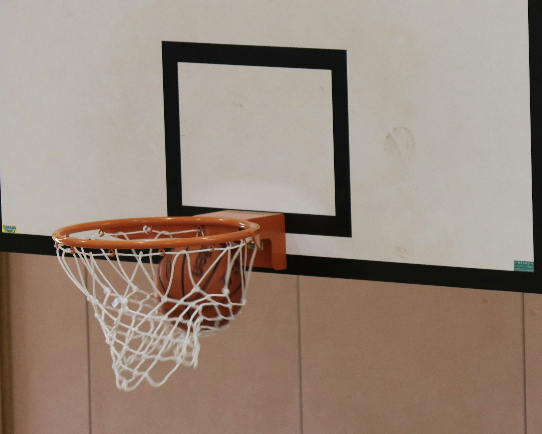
Input: Estimate depth: the orange basketball in net at (205, 285). I need it in m.
Output: 2.34
Input: Report the depth value at the basketball hoop at (165, 289). I need it in m.
Output: 2.38
Input: Compute the depth of the orange rim at (161, 243) in camera coordinates. I need it in m.
Output: 2.24
